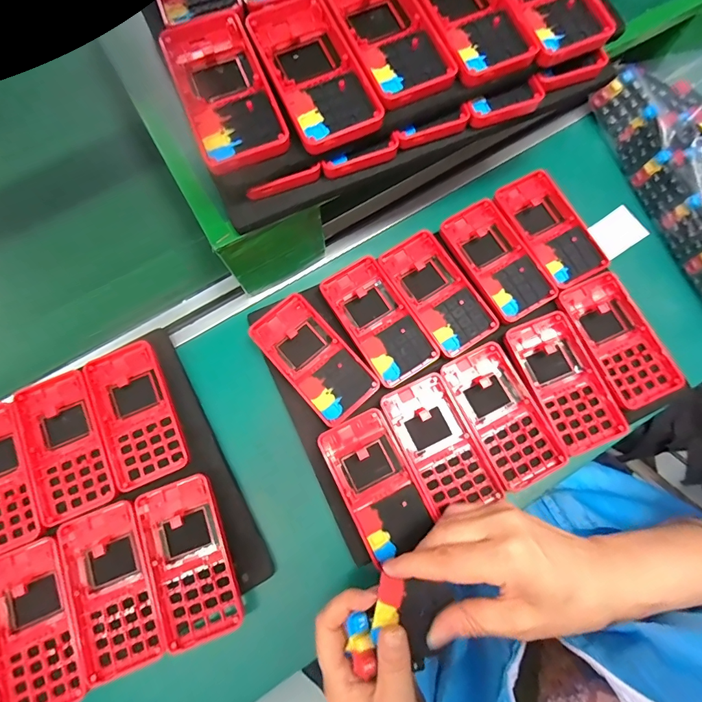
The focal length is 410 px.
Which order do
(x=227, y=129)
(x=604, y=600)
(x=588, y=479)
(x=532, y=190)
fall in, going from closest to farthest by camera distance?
1. (x=604, y=600)
2. (x=227, y=129)
3. (x=532, y=190)
4. (x=588, y=479)

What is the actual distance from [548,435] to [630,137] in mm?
337

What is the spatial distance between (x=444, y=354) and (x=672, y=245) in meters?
0.27

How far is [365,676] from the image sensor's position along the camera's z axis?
0.867 feet

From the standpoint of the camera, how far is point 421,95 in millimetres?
292

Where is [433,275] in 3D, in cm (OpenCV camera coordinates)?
(8.3, -7.6, 40.6)

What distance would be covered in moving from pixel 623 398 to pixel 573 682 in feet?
0.74

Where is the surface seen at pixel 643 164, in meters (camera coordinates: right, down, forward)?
(0.303, -0.193, 0.420)

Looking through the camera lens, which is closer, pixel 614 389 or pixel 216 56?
pixel 216 56

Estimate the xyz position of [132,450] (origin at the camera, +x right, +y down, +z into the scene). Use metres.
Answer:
(-0.194, 0.088, 0.360)

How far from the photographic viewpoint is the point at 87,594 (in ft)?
1.07

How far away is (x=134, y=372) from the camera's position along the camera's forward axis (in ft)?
1.22

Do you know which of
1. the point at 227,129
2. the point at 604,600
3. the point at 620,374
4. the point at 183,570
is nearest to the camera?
the point at 604,600

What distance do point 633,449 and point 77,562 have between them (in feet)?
2.41

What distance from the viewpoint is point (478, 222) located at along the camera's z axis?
411 mm

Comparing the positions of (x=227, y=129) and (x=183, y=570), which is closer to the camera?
(x=227, y=129)

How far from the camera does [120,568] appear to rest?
34.9cm

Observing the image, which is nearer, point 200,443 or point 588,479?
point 200,443

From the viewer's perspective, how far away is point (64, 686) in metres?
0.31

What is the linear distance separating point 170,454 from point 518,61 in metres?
0.42

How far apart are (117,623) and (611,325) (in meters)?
0.51

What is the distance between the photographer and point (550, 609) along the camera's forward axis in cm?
24.8

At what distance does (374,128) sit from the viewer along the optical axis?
0.954ft
